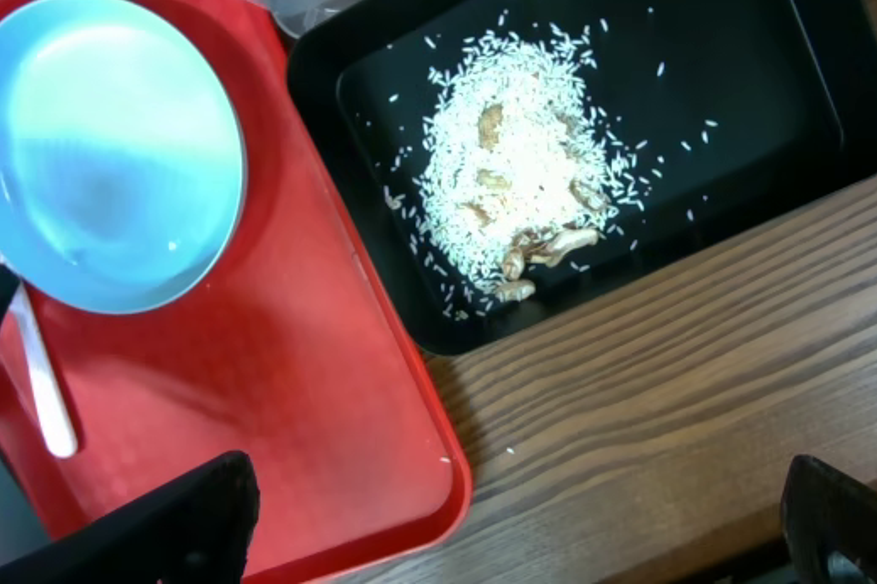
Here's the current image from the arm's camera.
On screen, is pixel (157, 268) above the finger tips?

Yes

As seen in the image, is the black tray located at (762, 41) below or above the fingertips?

Above

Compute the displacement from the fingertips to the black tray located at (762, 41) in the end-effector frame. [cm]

Right: 12.8 cm, up: 6.6 cm, forward: 24.5 cm

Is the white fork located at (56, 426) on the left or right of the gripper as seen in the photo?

Left

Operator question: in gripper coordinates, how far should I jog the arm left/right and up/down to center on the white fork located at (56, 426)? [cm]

Left: 31.6 cm, down: 17.4 cm

